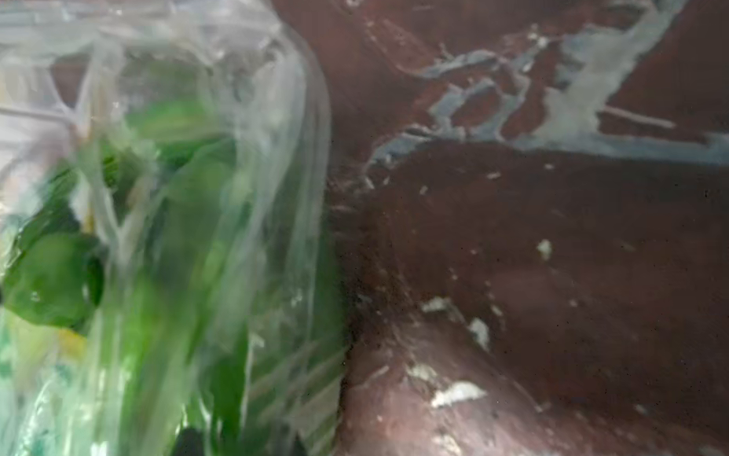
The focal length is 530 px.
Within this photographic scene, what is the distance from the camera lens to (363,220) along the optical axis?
134 mm

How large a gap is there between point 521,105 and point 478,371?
53mm

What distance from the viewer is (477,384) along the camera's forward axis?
12.8 centimetres

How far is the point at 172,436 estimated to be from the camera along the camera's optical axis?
116 mm

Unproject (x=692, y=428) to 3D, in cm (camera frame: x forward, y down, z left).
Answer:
(11.5, 3.1, -5.4)

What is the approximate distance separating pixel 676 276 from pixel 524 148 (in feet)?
0.105

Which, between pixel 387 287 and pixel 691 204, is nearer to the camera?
pixel 691 204

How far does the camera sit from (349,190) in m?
0.135

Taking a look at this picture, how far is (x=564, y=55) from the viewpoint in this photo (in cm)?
11.4

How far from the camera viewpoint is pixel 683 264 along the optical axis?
0.112 m

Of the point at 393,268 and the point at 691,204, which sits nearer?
the point at 691,204

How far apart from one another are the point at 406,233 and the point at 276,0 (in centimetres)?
6.7

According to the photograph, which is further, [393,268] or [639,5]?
[393,268]

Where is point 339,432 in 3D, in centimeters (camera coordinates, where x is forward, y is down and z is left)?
(14.2, 4.7, 0.8)

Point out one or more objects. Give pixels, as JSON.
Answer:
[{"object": "pepper", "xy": [53, 288]}]

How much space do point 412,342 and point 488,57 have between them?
0.062 meters

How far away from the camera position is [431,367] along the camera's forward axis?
5.16 inches

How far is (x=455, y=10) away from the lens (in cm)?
12.1
